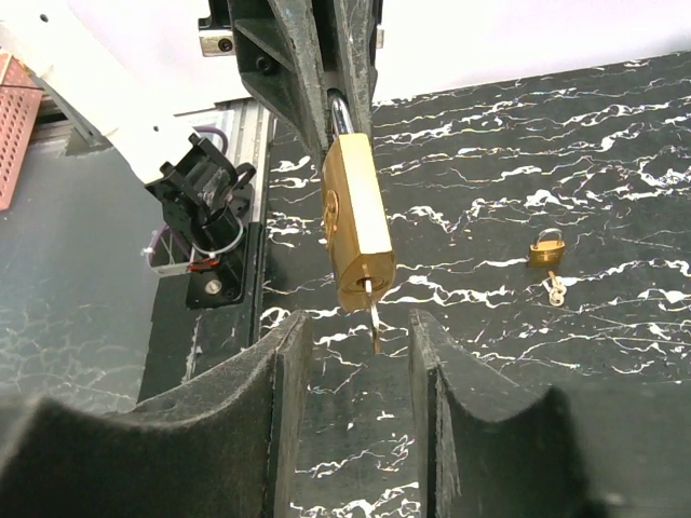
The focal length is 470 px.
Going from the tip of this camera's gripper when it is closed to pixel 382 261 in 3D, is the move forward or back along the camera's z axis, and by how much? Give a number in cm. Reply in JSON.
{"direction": "back", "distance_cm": 2.2}

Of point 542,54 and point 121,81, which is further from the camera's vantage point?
point 542,54

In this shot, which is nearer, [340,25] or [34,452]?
[34,452]

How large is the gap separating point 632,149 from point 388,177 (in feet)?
1.073

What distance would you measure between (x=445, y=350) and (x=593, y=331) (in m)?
0.424

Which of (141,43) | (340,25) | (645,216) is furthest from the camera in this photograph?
(141,43)

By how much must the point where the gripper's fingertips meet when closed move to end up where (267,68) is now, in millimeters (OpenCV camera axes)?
(-37, -99, 50)

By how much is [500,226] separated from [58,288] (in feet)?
1.871

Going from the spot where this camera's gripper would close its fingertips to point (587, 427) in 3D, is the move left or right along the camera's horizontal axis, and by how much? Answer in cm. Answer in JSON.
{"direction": "right", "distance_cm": 1.7}

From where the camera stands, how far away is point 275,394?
118mm

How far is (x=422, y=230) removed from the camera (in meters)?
0.577

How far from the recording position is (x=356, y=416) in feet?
1.489

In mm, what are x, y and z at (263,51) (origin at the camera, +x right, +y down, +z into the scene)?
(-33, -86, 197)

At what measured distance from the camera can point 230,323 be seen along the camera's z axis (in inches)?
21.66

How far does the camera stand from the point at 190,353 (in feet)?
1.744

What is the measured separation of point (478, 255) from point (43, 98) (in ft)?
2.766

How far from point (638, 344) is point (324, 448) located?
32.4 cm

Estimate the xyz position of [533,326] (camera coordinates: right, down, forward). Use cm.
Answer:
(19.7, 7.0, 47.2)

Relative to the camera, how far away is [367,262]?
0.419 feet

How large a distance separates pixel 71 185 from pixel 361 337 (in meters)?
0.553

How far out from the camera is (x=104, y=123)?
46.1 centimetres

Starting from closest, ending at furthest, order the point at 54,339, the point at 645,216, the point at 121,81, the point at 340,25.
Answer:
the point at 340,25 → the point at 121,81 → the point at 645,216 → the point at 54,339

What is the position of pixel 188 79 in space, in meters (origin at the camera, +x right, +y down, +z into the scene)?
(-0.252, -0.290, 0.778)

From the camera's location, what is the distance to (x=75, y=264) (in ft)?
2.154

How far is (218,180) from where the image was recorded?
0.518 m

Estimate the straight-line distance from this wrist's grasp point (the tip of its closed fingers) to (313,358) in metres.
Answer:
0.363

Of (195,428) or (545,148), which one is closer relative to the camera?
(195,428)
